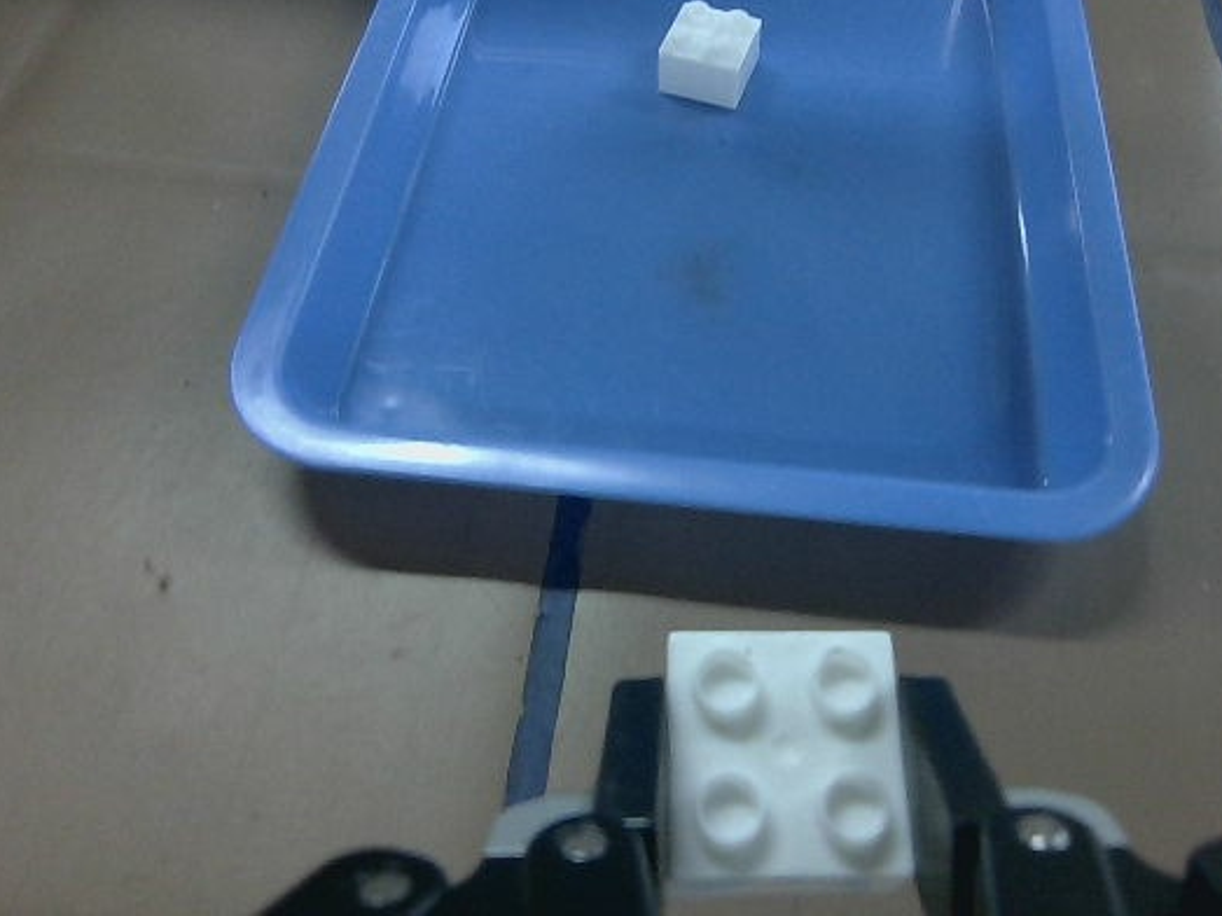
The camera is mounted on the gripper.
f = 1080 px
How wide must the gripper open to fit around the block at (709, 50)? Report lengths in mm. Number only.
38
